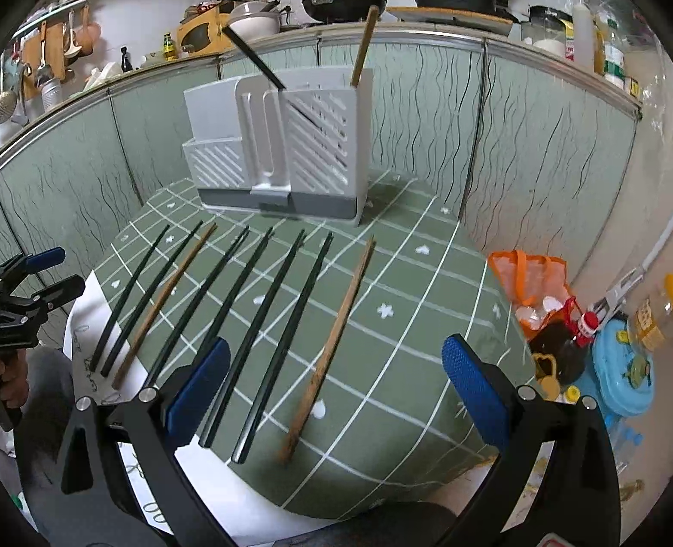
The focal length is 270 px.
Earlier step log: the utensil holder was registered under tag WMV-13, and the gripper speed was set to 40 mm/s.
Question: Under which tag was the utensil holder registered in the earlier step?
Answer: Tag WMV-13

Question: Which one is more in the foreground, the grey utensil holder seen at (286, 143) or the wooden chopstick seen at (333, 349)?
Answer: The wooden chopstick

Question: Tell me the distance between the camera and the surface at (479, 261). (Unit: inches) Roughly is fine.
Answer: Roughly 10 in

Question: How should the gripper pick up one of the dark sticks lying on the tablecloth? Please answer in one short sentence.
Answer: Grasp it gently near its middle and lift it slowly so that it does not disturb the neighbouring sticks.

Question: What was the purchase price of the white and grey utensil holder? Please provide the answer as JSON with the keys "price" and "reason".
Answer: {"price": null, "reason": "The purchase price cannot be determined from the photo."}

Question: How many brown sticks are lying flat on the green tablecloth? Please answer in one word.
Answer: Two

